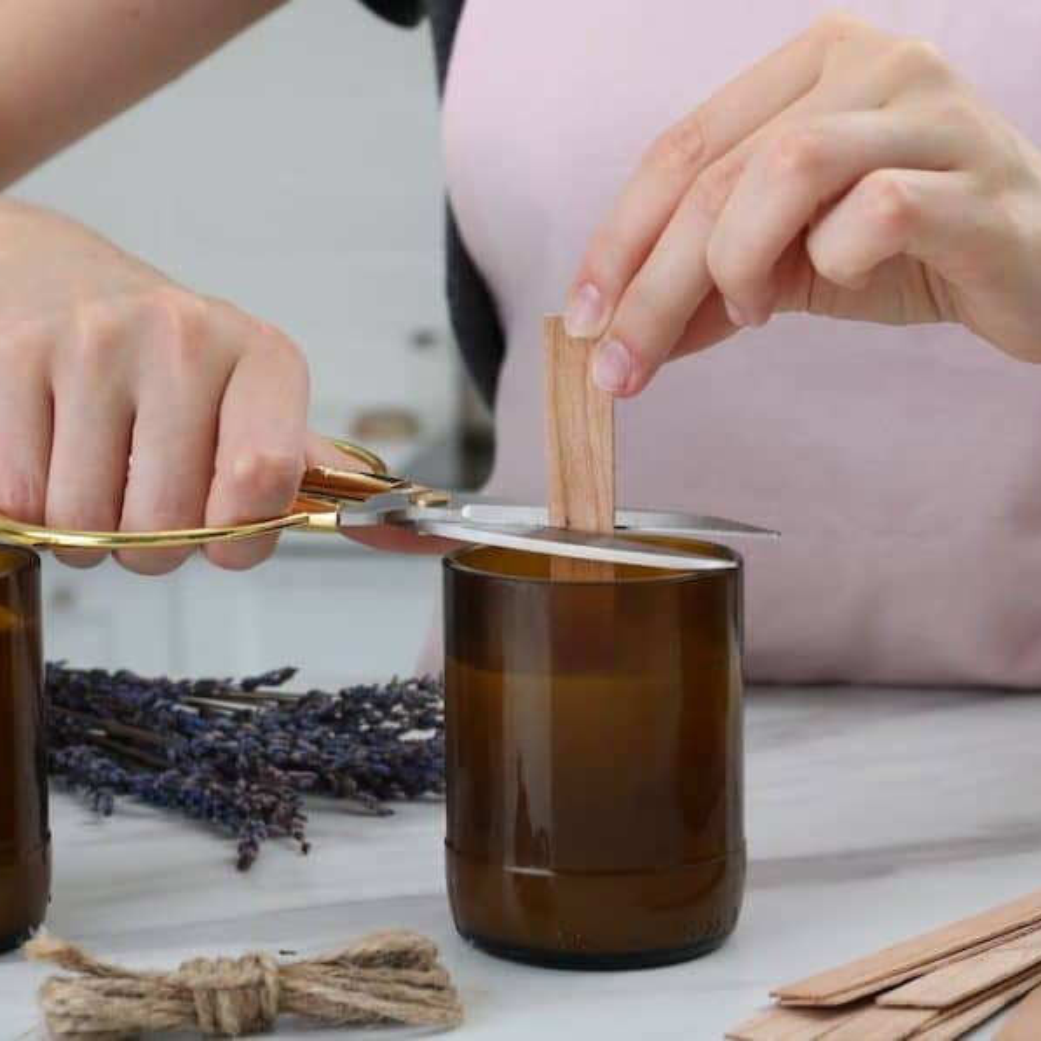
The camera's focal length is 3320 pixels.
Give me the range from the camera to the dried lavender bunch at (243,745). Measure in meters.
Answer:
0.976
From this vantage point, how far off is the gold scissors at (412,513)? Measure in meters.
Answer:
0.871
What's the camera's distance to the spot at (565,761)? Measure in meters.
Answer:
0.831
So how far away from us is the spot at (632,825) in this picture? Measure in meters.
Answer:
0.831
